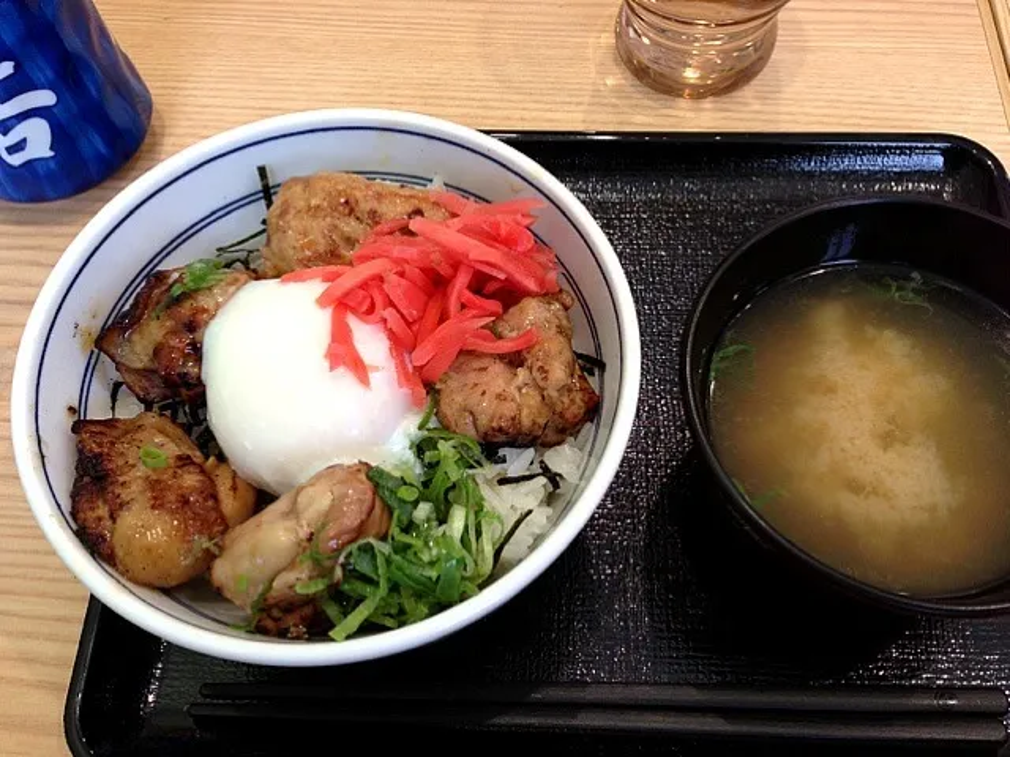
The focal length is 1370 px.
longest extent of the black chopsticks seen at (636,708) (cm) = 20
the poached egg seen at (299,390) aperture needed (cm) = 5
the bowl rim seen at (385,637) or the grilled chicken piece seen at (333,218) farther away = grilled chicken piece
width of the rice bowl of donburi seen at (325,385) (cm) = 16
the white ceramic bowl seen at (224,215) span across (cm) = 16
estimated width of the bowl rim seen at (385,637) (cm) = 15
